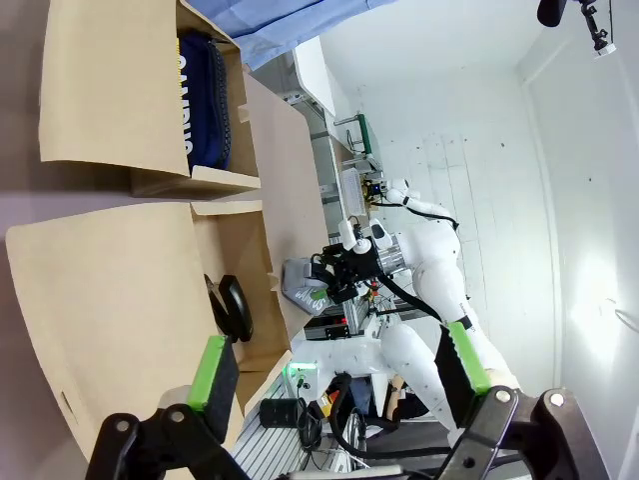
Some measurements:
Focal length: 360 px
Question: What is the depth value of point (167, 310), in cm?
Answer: 29.1 centimetres

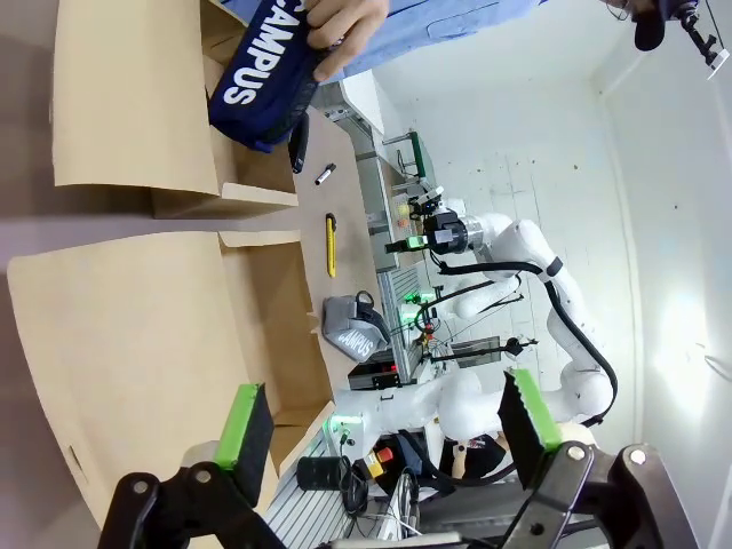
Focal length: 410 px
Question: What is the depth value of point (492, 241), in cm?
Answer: 95.7 centimetres

